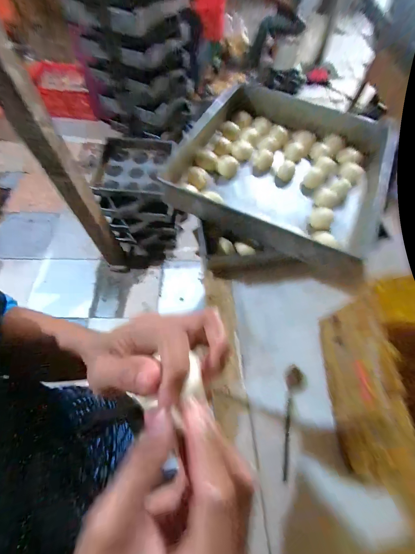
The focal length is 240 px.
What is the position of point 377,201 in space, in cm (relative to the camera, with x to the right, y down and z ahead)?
(36.5, -16.2, 50.9)

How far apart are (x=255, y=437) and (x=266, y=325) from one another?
213mm

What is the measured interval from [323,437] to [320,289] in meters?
0.281

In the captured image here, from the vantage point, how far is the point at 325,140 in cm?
62.2

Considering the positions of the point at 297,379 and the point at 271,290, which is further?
the point at 271,290

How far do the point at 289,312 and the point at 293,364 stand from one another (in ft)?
0.361

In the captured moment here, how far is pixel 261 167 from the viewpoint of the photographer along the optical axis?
588 millimetres

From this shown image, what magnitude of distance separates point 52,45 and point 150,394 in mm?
274

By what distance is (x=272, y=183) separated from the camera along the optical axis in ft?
1.869

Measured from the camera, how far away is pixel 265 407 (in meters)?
0.446

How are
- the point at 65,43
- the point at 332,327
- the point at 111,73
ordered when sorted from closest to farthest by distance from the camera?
the point at 65,43 < the point at 111,73 < the point at 332,327

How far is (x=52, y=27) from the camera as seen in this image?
0.167 meters

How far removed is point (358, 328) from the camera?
0.395m

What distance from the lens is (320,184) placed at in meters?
0.553

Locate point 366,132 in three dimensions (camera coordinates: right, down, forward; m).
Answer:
(0.397, -0.361, 0.594)

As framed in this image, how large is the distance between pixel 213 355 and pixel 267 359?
0.365m

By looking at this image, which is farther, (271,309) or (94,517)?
(271,309)

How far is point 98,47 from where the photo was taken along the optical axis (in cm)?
16.4

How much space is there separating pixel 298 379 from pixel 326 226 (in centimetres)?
31.5

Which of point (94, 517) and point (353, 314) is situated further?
point (353, 314)

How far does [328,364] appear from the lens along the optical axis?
1.633ft

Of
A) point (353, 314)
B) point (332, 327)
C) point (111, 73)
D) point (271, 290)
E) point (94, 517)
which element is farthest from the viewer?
point (271, 290)

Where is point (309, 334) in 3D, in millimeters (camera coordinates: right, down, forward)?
(217, 121, 502)
